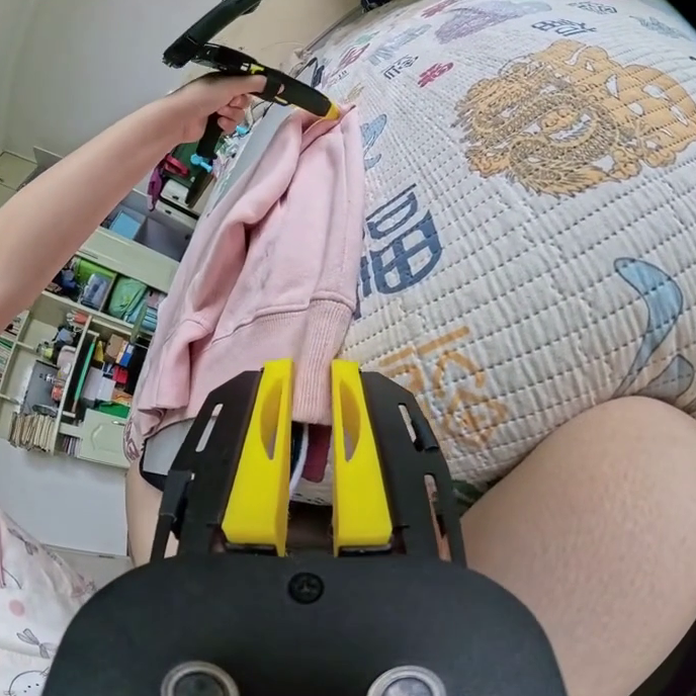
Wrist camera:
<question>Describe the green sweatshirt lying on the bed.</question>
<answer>It's pink, not green, with ribbed edging.</answer>
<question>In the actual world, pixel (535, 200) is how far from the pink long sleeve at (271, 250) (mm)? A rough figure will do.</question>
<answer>around 238 mm</answer>
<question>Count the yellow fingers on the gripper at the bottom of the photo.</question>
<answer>There are two yellow fingers on that gripper.</answer>
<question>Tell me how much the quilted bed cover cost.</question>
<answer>Can't tell its price from a photo.</answer>
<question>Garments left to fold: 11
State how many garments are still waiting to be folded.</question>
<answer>There are 11 garments left to fold.</answer>
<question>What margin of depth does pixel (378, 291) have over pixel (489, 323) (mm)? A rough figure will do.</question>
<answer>around 56 mm</answer>
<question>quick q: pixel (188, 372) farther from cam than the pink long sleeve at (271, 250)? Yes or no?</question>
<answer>yes</answer>
